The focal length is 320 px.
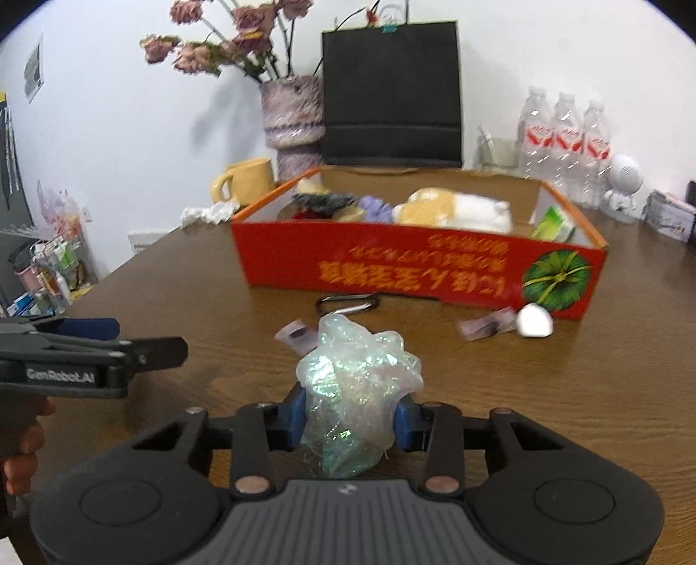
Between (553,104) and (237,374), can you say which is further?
(553,104)

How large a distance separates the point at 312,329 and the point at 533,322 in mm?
175

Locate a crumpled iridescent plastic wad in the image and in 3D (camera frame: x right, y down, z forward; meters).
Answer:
[355, 387], at (0.002, 0.028, 0.121)

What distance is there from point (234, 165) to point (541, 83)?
2.142 ft

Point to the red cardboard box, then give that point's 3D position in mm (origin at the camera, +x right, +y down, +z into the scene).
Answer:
(418, 272), at (55, -33, 254)

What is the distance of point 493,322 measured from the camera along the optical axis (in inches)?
9.05

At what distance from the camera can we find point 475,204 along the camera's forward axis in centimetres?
32.5

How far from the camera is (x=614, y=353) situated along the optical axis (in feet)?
0.65

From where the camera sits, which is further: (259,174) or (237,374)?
(259,174)

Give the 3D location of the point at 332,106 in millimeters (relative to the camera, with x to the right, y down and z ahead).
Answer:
(-30, -380, 509)

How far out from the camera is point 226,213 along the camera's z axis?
509 mm

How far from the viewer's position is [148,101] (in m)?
0.72

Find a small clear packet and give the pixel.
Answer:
(298, 337)

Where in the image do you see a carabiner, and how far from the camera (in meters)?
(348,302), 0.281 meters

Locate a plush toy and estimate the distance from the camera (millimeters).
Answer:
(453, 211), 330 millimeters

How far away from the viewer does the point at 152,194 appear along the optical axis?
0.93 metres

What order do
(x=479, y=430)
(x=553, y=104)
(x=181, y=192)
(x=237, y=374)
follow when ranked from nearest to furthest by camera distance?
(x=479, y=430)
(x=237, y=374)
(x=553, y=104)
(x=181, y=192)

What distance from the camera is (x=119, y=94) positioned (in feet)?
2.36

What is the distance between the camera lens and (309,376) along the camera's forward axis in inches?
4.95

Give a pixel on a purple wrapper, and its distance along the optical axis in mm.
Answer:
(485, 328), 227 mm

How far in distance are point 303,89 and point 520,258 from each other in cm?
53.4

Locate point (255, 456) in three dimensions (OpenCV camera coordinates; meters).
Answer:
(-0.021, 0.033, 0.066)

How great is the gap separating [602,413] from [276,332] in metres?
0.25
